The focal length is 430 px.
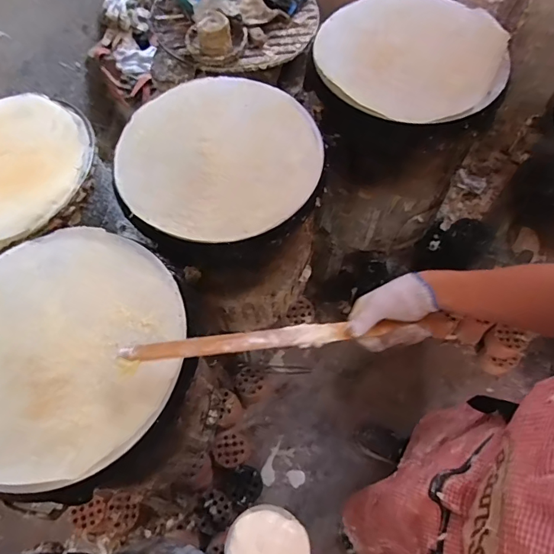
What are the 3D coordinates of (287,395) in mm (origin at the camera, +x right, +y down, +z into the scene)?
(34, 388, 1431)

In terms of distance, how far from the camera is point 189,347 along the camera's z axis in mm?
577

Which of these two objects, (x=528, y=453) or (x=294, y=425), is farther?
(x=294, y=425)

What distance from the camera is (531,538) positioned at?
28.6 centimetres

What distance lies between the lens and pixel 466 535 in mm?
368

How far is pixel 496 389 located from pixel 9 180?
1.44 m

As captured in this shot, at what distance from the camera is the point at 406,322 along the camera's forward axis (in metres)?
0.59

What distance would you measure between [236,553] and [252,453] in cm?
82.8

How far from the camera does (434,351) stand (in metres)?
1.46

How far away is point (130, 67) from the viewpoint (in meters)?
1.53

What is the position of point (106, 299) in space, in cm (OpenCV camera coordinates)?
(-26.3, 3.4, 67.0)

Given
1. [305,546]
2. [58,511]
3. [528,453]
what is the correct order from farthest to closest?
[58,511]
[305,546]
[528,453]

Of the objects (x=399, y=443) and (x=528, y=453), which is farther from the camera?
(x=399, y=443)

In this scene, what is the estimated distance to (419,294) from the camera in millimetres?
570

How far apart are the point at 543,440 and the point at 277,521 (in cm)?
33.5

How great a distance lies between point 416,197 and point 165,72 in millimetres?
673

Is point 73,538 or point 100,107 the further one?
point 100,107

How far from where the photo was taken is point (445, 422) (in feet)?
2.42

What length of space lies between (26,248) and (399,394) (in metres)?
1.16

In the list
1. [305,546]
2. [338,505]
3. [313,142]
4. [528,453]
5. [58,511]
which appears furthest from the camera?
[338,505]

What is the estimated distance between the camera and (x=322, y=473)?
51.43 inches

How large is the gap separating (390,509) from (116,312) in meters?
0.47

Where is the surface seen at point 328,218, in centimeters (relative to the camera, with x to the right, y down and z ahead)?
(15.2, -17.3, 129.4)
